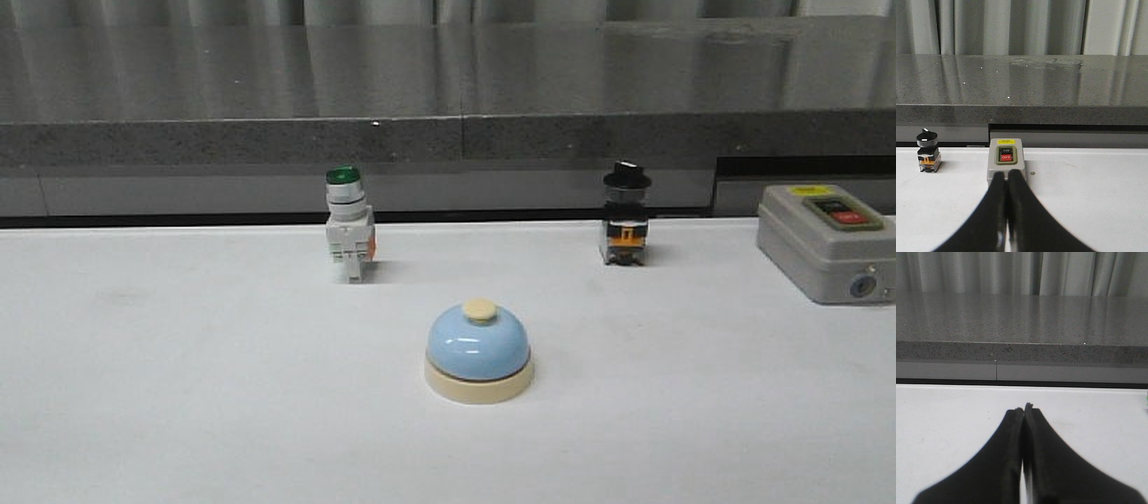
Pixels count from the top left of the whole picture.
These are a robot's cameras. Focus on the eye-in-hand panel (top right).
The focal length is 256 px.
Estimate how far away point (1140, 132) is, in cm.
49.2
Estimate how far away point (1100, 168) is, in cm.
44.9
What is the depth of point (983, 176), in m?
0.433
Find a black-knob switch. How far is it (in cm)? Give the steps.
Position in the image: (927, 150)
Edges: (926, 128), (930, 171)
Size in pixels = √((930 − 926)² + (171 − 128)²) = 43 px
True size ≈ 7.4 cm
Depth = focal length × true size / size in pixels = 256 × 7.4 / 43 = 44.1 cm
